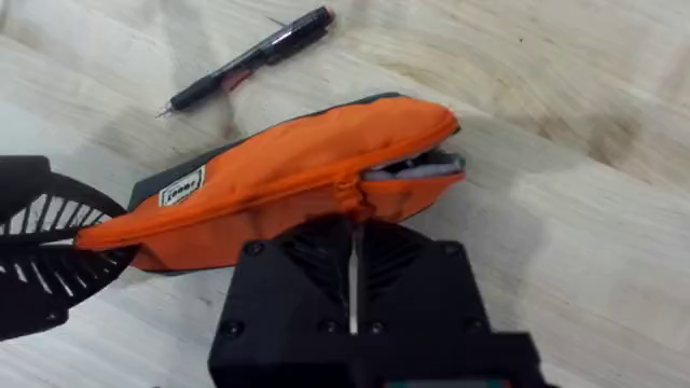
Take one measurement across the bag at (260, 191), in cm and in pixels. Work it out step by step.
Actual size ≈ 19.4 cm
Edges: (75, 241), (436, 145)
Size in pixels = √((436 − 75)² + (241 − 145)²) = 374 px
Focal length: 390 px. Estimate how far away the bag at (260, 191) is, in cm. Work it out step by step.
Distance from the camera = focal length × actual size ÷ size in pixels = 390 × 19.4 ÷ 374 = 20.2 cm
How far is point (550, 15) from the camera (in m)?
0.25
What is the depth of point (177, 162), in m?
0.29
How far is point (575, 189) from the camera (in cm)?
26.2
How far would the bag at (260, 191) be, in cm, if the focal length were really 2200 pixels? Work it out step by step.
Distance from the camera = focal length × actual size ÷ size in pixels = 2200 × 19.4 ÷ 374 = 114.1 cm
